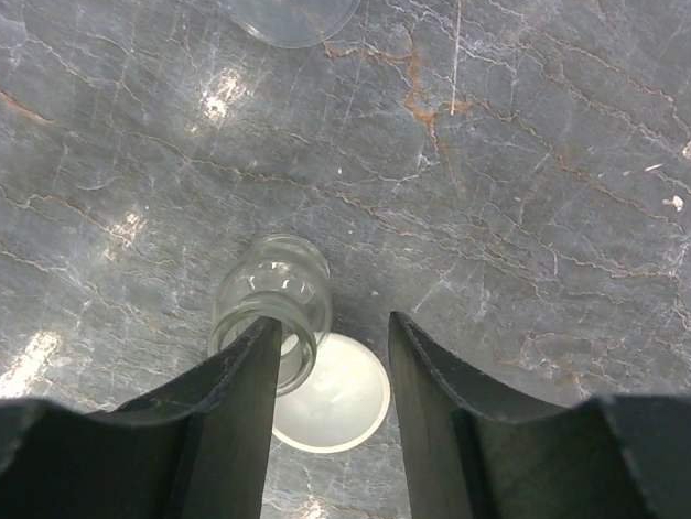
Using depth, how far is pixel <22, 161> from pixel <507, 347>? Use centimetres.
25.3 centimeters
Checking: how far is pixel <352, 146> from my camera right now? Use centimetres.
19.8 centimeters
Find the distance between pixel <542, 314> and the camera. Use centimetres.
22.5 centimeters
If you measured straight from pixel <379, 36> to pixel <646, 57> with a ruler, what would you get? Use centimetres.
12.1 centimeters
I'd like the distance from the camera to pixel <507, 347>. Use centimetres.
22.9 centimeters
